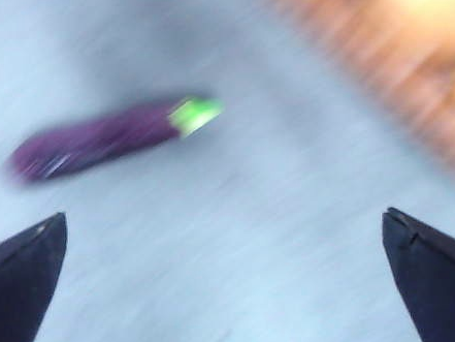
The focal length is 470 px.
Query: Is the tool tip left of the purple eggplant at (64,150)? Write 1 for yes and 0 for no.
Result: 0
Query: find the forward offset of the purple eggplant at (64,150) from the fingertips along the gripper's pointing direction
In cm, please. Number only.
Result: 23.2
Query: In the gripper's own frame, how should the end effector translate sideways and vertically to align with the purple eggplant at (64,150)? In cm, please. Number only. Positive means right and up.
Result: -13.0, -7.5
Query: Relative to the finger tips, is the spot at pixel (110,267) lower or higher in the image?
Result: lower
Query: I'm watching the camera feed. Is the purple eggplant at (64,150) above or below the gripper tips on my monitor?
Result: above
